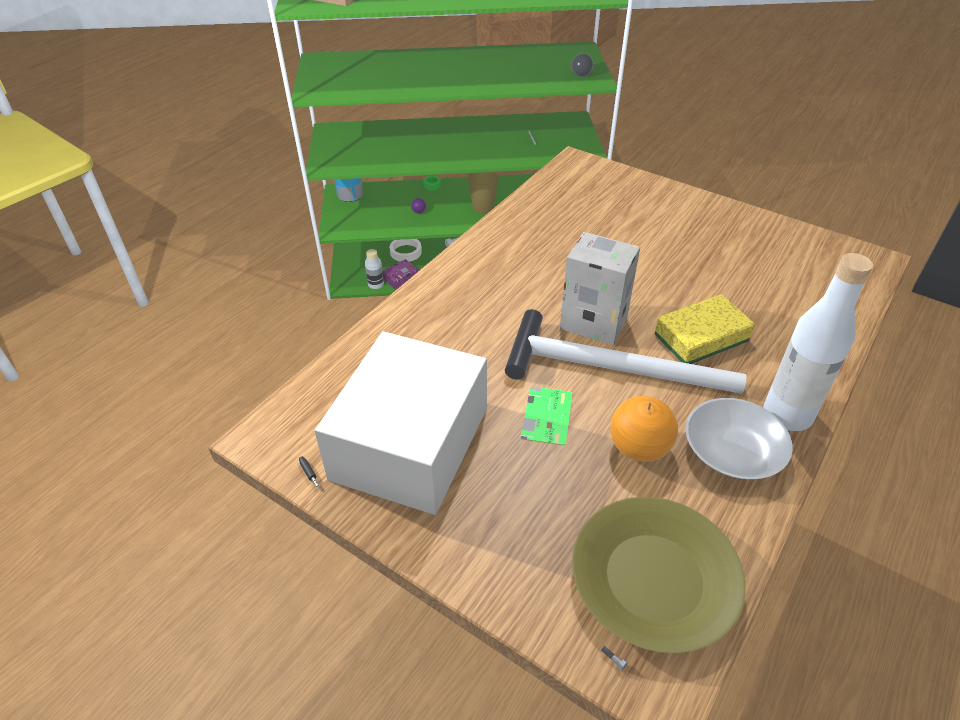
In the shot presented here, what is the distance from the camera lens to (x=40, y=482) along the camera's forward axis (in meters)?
1.648

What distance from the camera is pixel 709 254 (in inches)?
44.02

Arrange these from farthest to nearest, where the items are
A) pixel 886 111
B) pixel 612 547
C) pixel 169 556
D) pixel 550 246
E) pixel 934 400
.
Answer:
1. pixel 886 111
2. pixel 934 400
3. pixel 169 556
4. pixel 550 246
5. pixel 612 547

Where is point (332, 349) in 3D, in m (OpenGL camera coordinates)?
(-0.198, 0.014, -0.974)

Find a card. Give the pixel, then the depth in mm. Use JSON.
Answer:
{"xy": [547, 415], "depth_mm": 889}

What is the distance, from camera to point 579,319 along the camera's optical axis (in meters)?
0.972

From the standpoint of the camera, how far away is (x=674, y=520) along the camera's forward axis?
30.28 inches

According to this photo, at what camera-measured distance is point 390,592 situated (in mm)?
1455

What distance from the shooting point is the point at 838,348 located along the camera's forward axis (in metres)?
0.773

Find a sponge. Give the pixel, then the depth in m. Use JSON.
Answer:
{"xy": [704, 329], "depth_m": 0.951}

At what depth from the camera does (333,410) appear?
0.778 metres

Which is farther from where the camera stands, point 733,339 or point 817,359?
point 733,339

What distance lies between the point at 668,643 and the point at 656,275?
57.3 centimetres

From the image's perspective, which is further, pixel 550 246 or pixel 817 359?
pixel 550 246

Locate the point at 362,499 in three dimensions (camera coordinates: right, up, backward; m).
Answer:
(-0.131, -0.155, -0.805)

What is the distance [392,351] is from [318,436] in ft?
0.451

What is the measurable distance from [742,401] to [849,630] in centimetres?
80.7

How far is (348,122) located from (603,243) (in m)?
1.310

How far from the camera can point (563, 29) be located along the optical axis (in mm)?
3017
